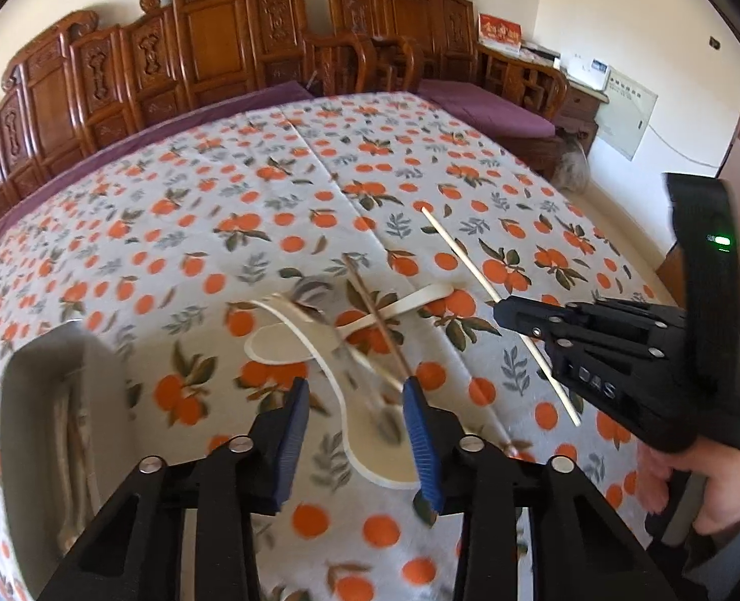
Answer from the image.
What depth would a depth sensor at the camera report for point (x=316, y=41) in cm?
Maybe 73.2 centimeters.
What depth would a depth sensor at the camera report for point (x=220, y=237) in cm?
Maybe 26.8 centimeters.
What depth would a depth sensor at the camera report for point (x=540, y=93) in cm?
Maybe 90.2 centimeters.
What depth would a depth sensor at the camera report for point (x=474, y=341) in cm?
Maybe 21.7 centimeters.
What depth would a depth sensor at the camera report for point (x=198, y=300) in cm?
Maybe 22.4 centimeters.
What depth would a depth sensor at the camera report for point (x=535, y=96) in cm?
Maybe 93.4 centimeters.
